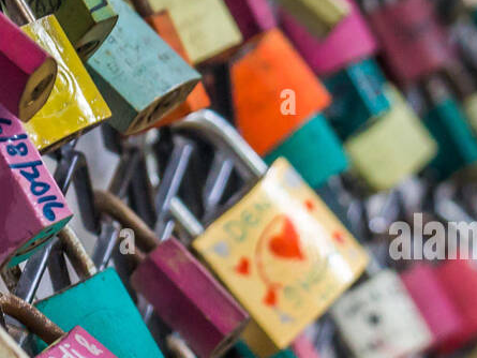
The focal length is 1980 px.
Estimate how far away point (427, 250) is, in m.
0.841
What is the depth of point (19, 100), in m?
0.514
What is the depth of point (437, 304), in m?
0.793
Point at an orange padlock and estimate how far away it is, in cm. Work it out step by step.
Pixel: (273, 91)
Opposite edges: (272, 149), (274, 30)
Size in pixels = sqrt((274 - 272)^2 + (149 - 30)^2) = 119 px
Physical size: about 4.1 cm
Distance from the camera = focal length * physical size / size in pixels = 1980 * 4.1 / 119 = 68.2 cm
